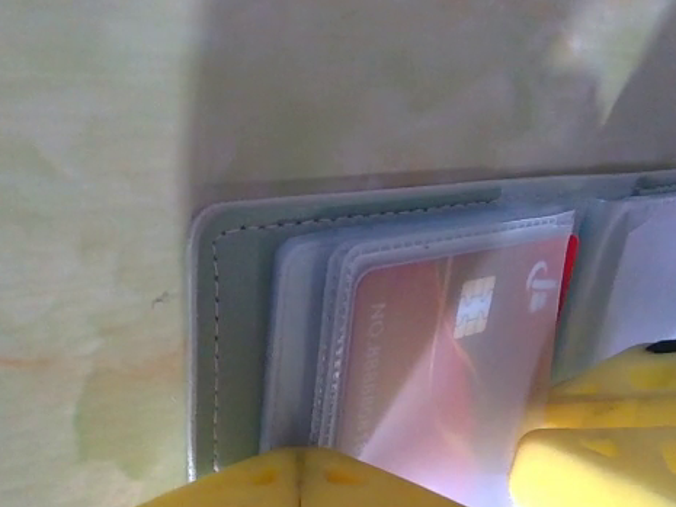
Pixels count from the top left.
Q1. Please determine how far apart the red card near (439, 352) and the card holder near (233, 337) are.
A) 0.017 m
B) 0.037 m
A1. B

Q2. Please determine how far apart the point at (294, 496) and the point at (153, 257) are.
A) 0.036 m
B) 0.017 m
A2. A

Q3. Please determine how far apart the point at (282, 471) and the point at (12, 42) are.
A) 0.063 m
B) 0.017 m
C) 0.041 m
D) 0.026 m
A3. A

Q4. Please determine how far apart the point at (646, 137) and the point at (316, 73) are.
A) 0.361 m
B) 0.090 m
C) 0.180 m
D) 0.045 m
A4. B

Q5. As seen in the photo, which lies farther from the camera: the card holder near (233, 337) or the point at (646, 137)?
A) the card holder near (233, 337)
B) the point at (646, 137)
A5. B

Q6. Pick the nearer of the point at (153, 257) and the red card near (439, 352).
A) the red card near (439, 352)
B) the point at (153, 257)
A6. B

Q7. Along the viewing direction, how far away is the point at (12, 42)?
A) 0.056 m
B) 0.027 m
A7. A

